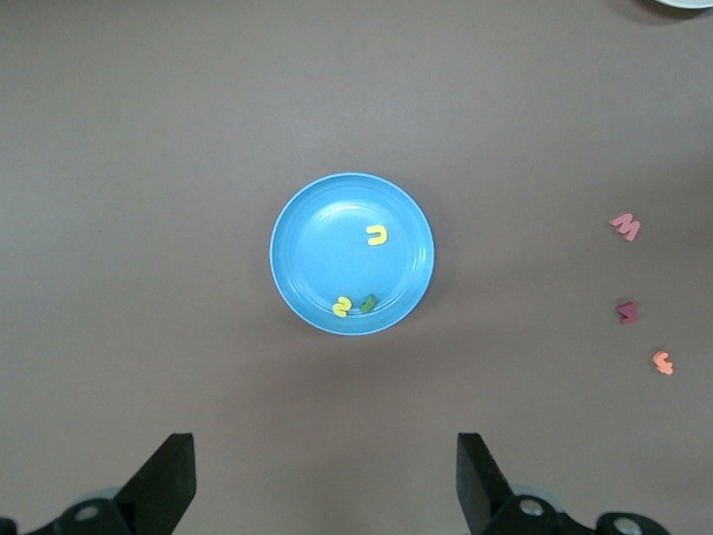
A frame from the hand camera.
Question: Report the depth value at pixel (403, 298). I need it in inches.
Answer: 21.7 inches

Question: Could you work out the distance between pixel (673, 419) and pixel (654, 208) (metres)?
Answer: 0.284 metres

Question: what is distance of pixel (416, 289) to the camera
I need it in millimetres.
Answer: 546 millimetres

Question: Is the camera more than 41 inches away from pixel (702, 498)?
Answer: no

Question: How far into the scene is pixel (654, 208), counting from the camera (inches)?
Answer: 21.7 inches

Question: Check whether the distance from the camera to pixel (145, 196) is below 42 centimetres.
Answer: no

